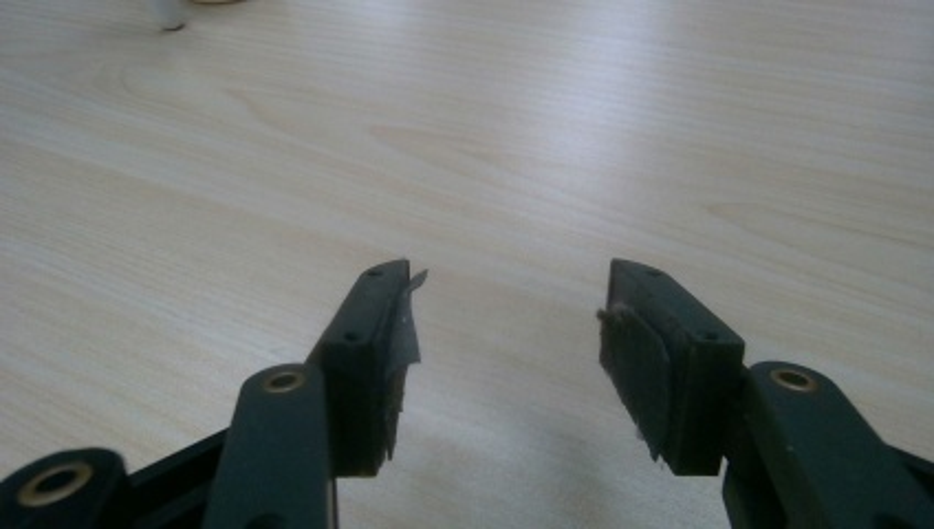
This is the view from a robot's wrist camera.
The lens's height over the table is 13 cm.
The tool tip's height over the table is 3 cm.
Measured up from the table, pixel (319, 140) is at 0 cm.
